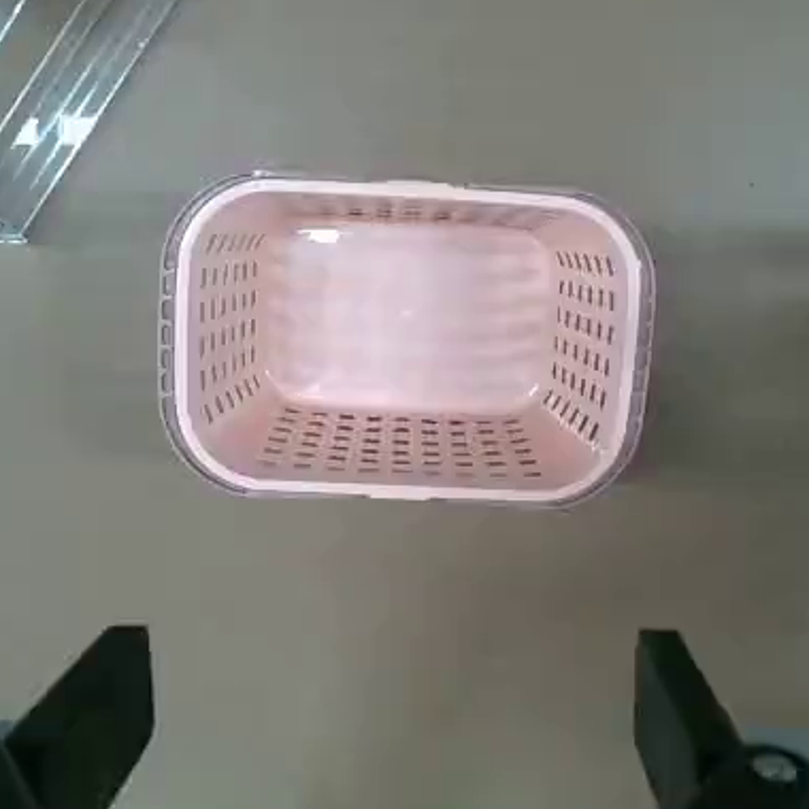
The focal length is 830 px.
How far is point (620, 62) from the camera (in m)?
0.653
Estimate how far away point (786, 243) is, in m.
0.685
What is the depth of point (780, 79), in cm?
66.1
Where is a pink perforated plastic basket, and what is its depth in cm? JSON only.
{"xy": [409, 343], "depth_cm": 67.7}
